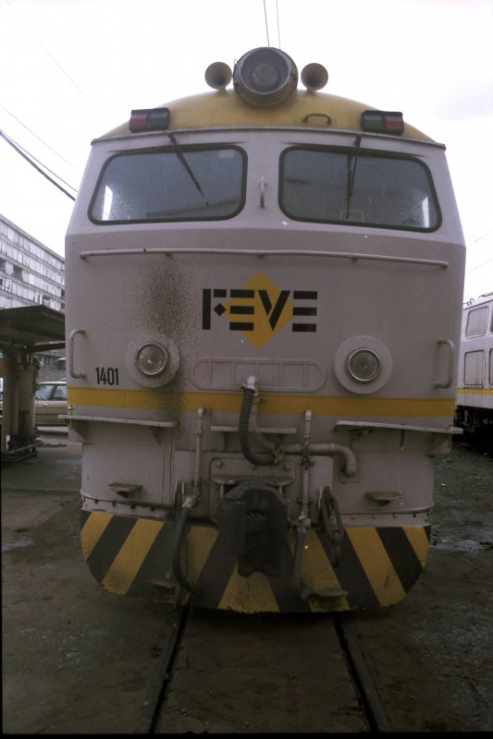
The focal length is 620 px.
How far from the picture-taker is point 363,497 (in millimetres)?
3869

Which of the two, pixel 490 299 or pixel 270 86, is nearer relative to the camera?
pixel 270 86

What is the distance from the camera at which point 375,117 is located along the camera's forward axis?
4.01m

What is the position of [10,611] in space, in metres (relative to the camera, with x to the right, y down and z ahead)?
(-1.70, 1.75, 4.44)

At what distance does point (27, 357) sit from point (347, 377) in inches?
331

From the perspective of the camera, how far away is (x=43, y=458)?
38.2 ft

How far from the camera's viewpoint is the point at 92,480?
4.09 meters

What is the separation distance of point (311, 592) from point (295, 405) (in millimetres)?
1122

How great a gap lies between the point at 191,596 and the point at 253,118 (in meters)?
3.06

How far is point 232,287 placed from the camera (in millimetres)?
3729

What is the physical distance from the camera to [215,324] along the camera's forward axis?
3.75 metres

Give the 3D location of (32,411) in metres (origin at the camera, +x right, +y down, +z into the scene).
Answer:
(-3.83, 0.75, 11.05)

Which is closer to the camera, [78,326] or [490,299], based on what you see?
[78,326]

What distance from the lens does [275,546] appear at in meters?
3.48

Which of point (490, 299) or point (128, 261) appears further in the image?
point (490, 299)

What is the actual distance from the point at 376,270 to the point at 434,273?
38cm

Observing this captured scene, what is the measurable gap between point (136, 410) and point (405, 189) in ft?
7.44

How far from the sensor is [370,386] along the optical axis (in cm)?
371

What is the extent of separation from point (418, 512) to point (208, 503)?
1359 millimetres

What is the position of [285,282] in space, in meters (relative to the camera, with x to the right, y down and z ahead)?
(0.23, -0.53, 3.71)

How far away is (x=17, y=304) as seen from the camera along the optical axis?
59875 mm
